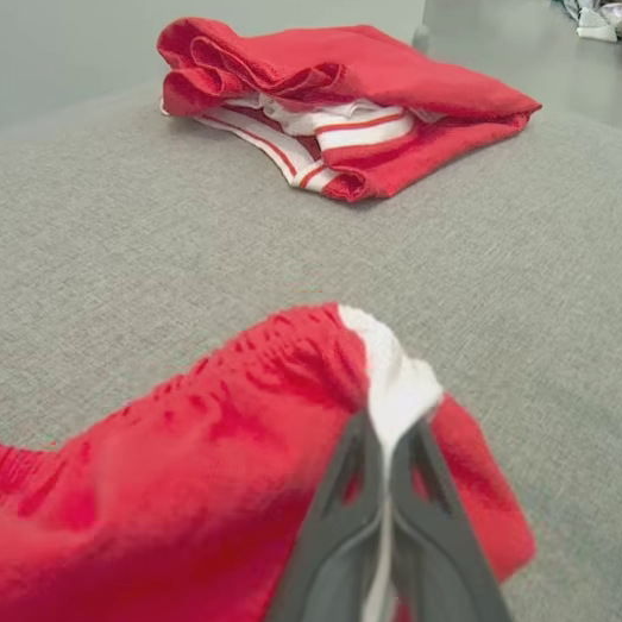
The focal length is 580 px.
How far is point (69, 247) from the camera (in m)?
0.26
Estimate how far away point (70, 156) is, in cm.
33.4
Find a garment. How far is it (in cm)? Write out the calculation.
Position in the image: (363, 114)
Edge pixels: (162, 34), (452, 157)
Size in the image = sqrt((452 - 162)**2 + (157 - 34)**2) = 315 px
True size ~ 19.5 cm
Depth = focal length * true size / size in the image = 580 * 19.5 / 315 = 35.9 cm
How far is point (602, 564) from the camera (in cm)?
20.0
